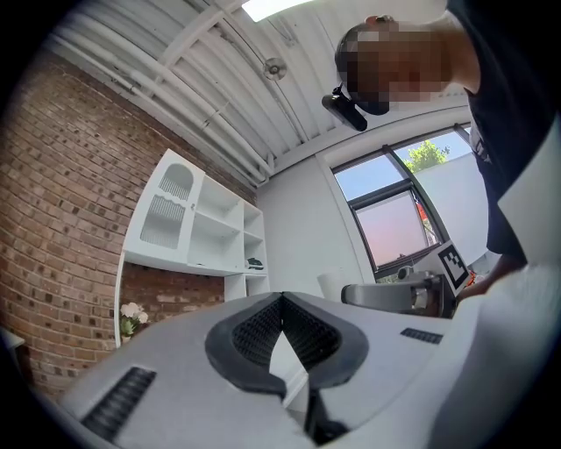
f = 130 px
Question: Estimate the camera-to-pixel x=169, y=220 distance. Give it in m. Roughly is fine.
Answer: 0.6 meters

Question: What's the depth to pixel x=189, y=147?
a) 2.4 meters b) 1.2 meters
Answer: b

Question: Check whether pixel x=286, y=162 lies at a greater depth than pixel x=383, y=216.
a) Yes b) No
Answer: a

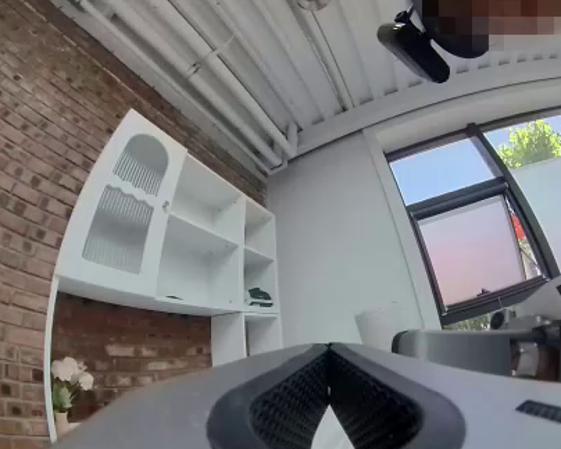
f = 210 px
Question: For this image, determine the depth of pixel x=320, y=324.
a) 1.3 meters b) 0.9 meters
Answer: a

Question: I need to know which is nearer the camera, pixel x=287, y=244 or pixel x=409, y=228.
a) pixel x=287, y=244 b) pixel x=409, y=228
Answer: b

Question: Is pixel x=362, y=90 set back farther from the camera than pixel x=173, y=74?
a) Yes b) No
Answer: a

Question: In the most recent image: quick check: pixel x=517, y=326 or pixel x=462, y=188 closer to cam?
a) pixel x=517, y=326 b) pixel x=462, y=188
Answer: a

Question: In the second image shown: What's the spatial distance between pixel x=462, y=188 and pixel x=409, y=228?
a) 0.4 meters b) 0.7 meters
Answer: b

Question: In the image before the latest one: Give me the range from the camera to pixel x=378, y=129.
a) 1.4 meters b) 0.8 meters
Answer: a

